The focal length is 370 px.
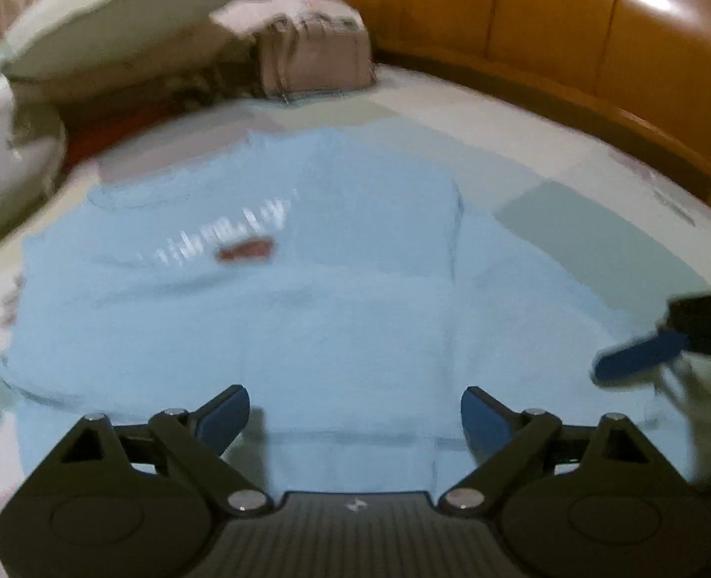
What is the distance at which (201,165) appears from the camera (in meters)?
0.350

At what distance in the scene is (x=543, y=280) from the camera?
0.239 meters

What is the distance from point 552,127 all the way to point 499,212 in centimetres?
39.9

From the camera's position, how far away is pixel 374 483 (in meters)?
0.140

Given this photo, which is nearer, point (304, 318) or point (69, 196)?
point (304, 318)

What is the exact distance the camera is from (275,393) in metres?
0.170

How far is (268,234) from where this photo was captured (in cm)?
26.3

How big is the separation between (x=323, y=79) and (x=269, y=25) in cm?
14.3

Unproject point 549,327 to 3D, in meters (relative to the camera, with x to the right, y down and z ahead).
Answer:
(0.121, 0.023, 0.207)

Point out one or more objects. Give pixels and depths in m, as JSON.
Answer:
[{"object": "wooden headboard", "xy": [608, 48], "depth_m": 0.445}, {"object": "shirt", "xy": [280, 316], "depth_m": 0.204}]

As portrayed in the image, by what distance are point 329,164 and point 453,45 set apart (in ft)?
2.034

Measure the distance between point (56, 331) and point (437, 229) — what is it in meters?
0.284

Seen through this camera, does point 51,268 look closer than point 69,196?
Yes

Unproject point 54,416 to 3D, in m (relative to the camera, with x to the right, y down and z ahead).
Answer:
(-0.168, 0.069, 0.146)

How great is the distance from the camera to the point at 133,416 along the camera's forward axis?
154 mm

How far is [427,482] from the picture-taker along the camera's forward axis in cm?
14.1

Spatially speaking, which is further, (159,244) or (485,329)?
(159,244)

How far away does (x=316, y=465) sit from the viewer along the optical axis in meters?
0.145
